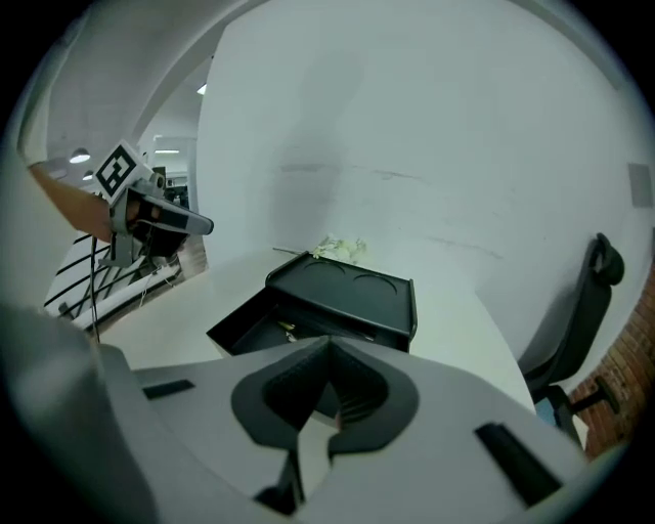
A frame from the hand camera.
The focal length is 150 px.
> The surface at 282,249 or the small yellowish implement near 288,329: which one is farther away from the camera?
The surface at 282,249
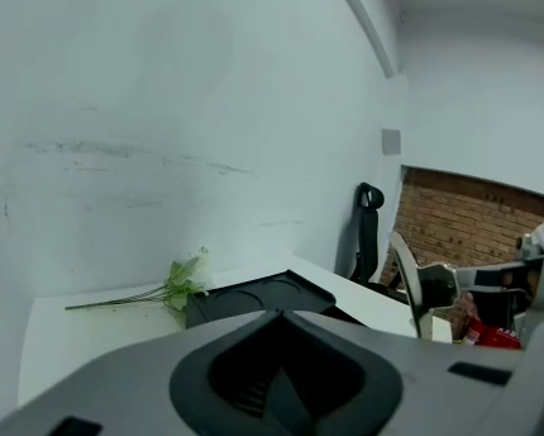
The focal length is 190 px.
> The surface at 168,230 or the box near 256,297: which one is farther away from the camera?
The surface at 168,230
